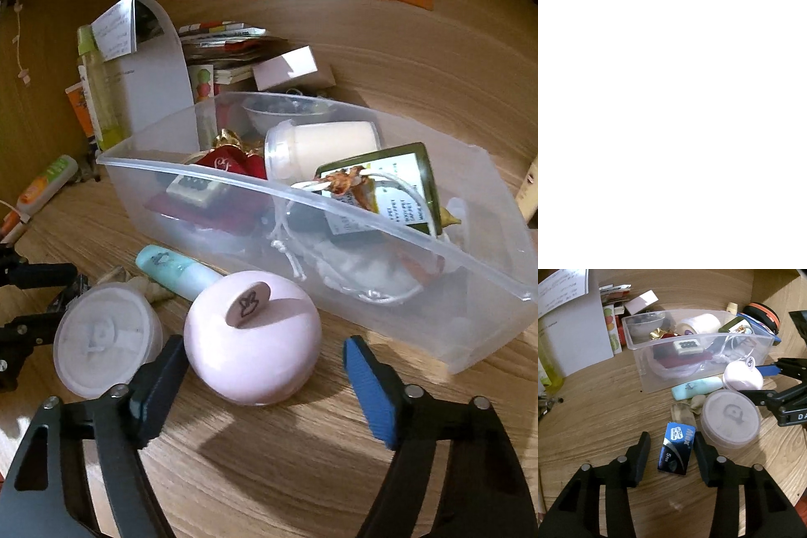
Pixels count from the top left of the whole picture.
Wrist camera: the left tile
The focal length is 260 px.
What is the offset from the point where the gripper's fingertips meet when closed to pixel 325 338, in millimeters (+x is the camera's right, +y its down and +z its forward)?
(31, -2, 4)

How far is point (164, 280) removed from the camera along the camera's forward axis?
0.146 meters

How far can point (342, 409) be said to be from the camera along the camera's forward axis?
0.351 feet

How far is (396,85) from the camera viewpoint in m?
0.216

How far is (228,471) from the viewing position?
0.088 m

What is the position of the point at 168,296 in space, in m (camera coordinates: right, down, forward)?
(-0.062, 0.017, 0.148)

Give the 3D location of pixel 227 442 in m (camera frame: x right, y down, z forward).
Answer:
(-0.019, 0.080, 0.098)

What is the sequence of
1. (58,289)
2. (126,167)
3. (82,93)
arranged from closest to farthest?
1. (126,167)
2. (58,289)
3. (82,93)

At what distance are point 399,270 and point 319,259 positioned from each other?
36 mm

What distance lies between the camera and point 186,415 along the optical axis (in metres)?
0.106

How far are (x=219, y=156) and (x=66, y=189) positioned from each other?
0.893 ft

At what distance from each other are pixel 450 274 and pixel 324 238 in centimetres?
5.3

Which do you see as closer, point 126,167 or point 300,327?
point 300,327

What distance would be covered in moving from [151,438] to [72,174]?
36.8cm

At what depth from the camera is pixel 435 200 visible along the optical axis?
3.09 inches

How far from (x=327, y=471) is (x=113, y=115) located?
415mm

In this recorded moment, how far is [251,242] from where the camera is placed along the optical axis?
0.422 ft

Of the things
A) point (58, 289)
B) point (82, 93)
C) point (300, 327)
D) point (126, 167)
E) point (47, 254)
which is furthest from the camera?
point (82, 93)

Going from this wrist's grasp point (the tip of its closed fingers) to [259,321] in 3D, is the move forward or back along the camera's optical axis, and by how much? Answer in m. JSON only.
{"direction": "back", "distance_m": 0.034}

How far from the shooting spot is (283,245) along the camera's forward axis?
118mm

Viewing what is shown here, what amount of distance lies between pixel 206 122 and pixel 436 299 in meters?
0.237

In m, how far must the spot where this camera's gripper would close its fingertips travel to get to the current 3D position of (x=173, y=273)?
0.070

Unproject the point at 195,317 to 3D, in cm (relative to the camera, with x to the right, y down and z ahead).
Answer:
(-3.0, 2.0, 9.9)

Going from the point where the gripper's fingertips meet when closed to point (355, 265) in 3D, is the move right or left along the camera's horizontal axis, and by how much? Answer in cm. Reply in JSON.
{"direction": "right", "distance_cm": 3.7}

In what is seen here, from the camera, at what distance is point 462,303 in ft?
0.274

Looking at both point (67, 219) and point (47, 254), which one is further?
point (67, 219)

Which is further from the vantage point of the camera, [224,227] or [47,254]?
[47,254]
